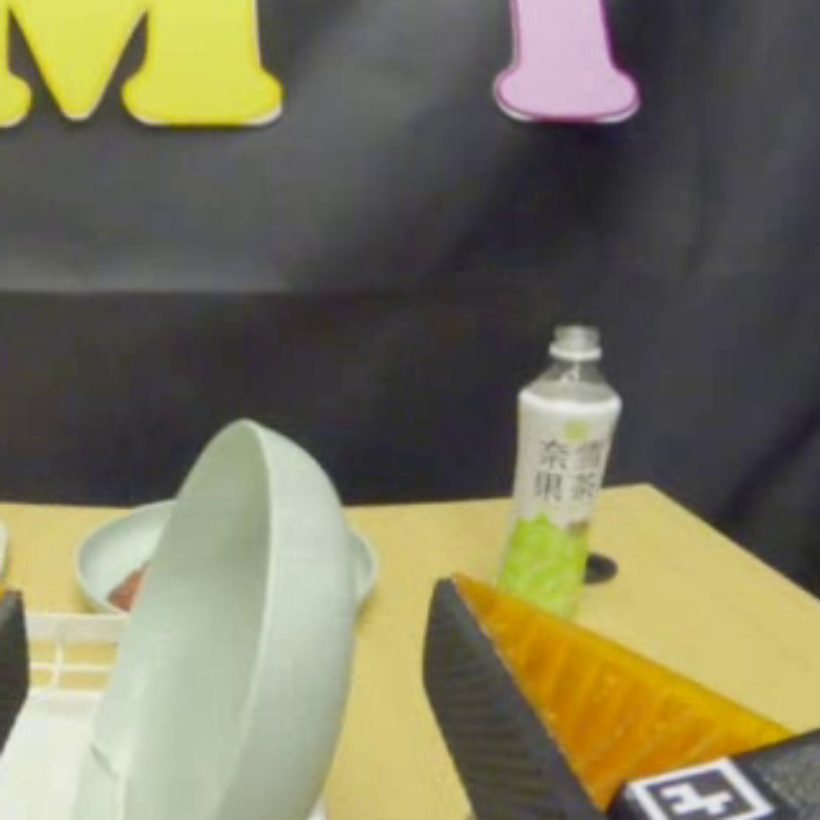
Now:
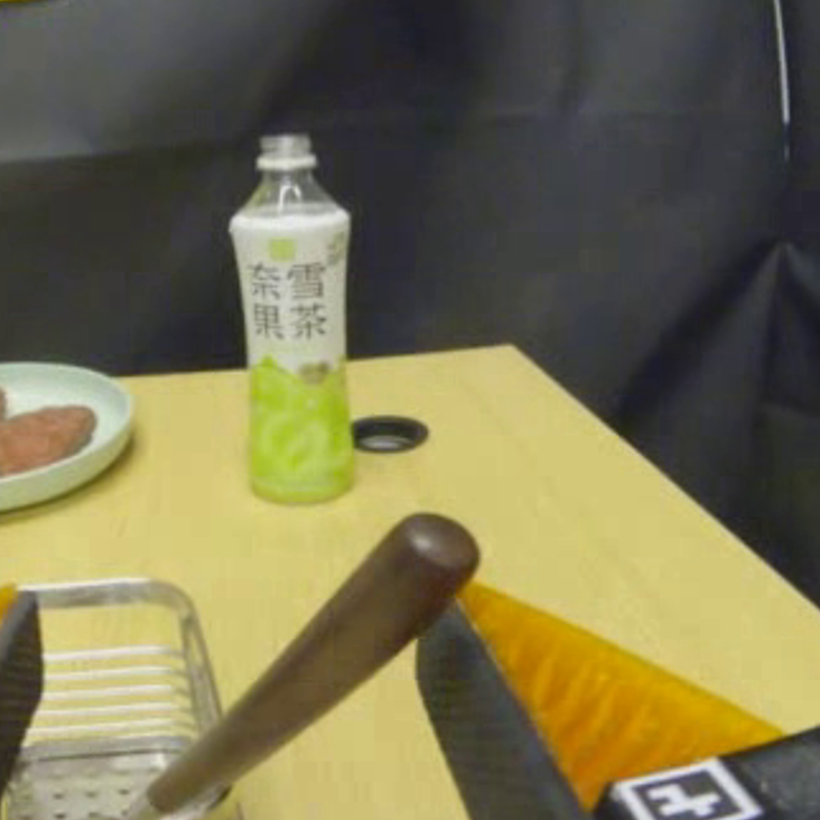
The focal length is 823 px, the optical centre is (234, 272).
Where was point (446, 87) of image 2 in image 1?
[600, 245]
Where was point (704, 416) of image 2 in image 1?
[773, 537]
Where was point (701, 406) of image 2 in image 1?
[772, 528]
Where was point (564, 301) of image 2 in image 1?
[674, 440]
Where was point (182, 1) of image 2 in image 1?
[374, 147]
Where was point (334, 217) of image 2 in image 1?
[611, 404]
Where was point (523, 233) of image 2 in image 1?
[648, 378]
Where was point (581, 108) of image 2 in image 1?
[707, 266]
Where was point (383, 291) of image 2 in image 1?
hidden
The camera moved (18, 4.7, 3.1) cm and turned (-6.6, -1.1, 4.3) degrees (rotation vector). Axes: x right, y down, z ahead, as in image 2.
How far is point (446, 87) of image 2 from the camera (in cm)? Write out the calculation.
Same point in image 1: (600, 245)
Lens distortion: too large to triangulate
Estimated depth ~ 71.7 cm
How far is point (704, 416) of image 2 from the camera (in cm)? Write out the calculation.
Same point in image 1: (773, 537)
Lens distortion: too large to triangulate
Estimated depth ~ 78.6 cm
